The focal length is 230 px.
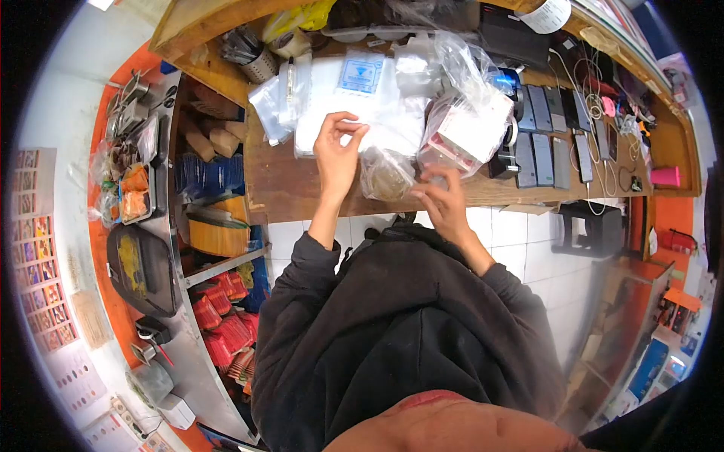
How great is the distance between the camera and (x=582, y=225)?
1.363 metres

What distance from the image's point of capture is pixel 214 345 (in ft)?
3.078

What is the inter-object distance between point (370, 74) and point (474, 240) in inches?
19.24

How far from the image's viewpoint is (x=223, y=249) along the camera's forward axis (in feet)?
3.800

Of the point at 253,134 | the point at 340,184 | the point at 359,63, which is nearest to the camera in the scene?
the point at 340,184

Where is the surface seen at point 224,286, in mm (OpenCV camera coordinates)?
(-869, 400, 1171)

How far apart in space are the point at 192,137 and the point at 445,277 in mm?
1597

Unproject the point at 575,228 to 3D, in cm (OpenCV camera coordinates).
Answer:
(179.1, 7.3, 140.6)

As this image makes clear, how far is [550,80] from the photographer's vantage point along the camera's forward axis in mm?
519

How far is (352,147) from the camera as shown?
341 millimetres

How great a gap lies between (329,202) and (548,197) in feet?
2.144

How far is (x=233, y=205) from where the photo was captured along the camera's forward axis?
1.217 meters

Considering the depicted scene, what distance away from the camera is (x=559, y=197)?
0.560 m

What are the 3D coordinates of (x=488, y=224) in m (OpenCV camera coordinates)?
(0.791, 0.026, 1.378)

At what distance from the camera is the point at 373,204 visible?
1.954 ft

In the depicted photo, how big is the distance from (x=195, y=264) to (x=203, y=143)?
0.870 metres

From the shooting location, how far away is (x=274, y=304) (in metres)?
0.328

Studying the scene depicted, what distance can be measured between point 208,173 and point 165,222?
24.91 inches

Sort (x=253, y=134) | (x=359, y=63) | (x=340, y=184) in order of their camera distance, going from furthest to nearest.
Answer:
(x=253, y=134) → (x=359, y=63) → (x=340, y=184)

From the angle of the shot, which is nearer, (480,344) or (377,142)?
(480,344)

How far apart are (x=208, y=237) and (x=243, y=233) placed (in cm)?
22.9

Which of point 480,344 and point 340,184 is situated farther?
point 340,184
